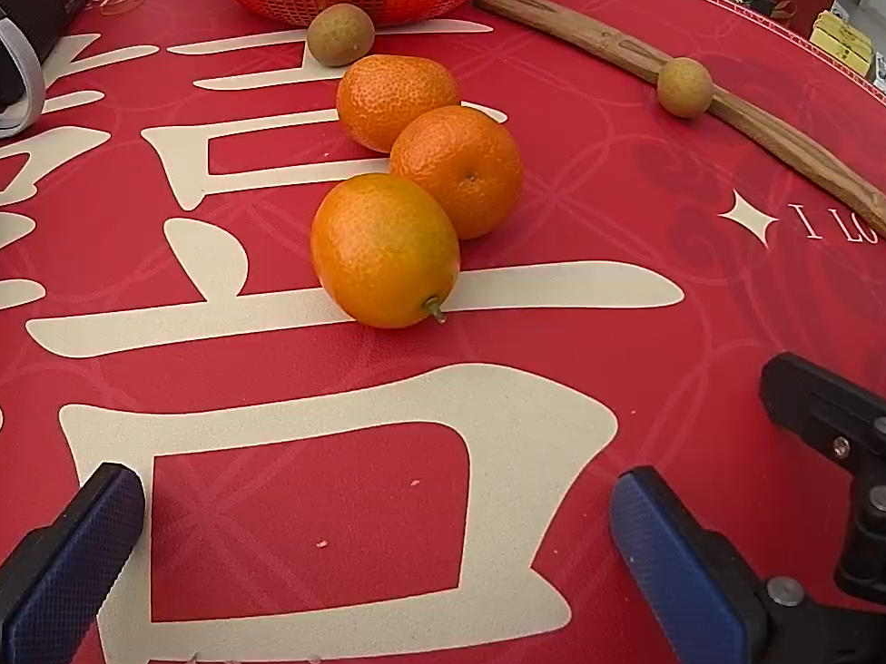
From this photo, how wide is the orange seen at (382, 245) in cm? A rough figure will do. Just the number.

3

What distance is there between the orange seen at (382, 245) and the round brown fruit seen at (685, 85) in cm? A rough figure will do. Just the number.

16

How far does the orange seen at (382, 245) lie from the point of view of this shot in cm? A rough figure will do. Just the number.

12

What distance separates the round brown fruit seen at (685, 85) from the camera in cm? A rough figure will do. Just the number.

19

